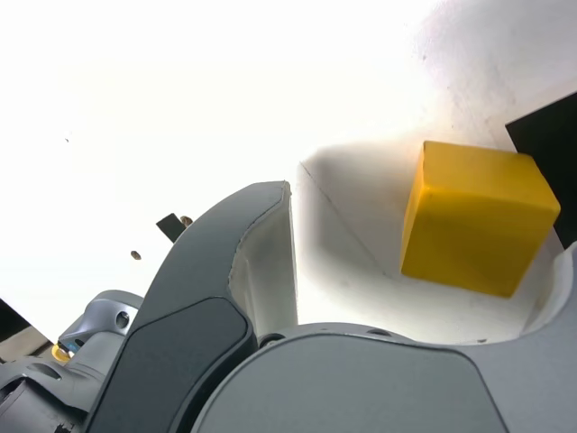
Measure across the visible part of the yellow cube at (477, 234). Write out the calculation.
True size ≈ 5.5 cm
Endpoints: (465, 289), (496, 150)
Size in the image = √((496 - 465)² + (289 - 150)²) = 142 px
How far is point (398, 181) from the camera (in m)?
0.16
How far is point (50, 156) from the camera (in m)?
0.23
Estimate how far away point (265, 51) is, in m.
0.15
